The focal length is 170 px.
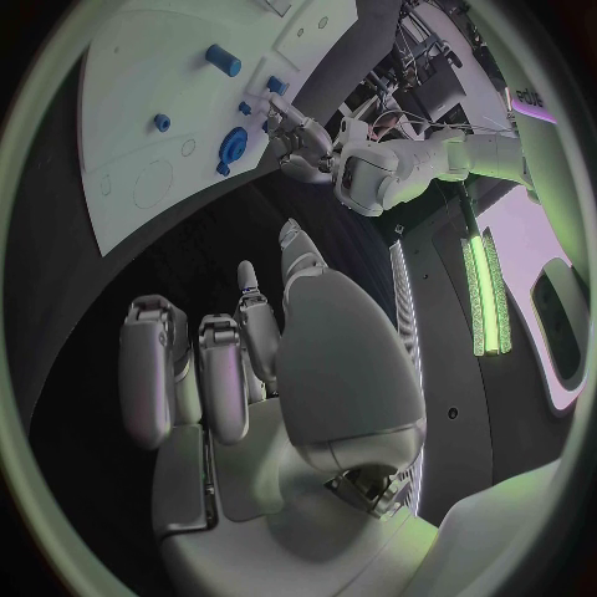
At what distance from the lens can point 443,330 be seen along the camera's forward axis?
1220mm

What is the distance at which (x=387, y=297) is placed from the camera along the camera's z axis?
5.959 feet

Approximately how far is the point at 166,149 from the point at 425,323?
2.028 metres

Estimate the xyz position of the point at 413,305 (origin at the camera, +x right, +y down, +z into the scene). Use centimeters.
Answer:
(141.6, 6.5, 169.1)

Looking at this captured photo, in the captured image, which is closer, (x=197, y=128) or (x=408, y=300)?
(x=197, y=128)

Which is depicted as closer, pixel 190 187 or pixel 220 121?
pixel 220 121

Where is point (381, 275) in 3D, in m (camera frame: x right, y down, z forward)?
(1.098, -0.231, 1.939)

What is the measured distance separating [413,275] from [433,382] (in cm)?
130.7

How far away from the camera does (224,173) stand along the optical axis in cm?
26.6

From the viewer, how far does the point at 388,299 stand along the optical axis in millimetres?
1849

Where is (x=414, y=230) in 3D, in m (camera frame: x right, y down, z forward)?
(2.185, -0.981, 2.479)

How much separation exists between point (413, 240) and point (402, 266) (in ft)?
1.862

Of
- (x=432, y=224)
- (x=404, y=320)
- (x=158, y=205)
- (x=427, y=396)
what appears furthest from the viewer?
(x=432, y=224)

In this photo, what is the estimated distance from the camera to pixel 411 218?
7.984 ft

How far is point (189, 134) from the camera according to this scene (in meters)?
0.153

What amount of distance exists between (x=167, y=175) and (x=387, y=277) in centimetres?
240.9

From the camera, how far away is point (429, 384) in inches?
42.29

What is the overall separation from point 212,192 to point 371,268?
5.908ft

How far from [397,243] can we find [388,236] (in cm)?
19.7

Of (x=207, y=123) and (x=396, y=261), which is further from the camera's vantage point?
(x=396, y=261)

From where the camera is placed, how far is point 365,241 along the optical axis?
6.398ft

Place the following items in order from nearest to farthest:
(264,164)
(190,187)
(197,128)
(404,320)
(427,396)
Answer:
(197,128) < (190,187) < (264,164) < (427,396) < (404,320)

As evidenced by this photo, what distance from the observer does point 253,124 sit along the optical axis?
0.248 m
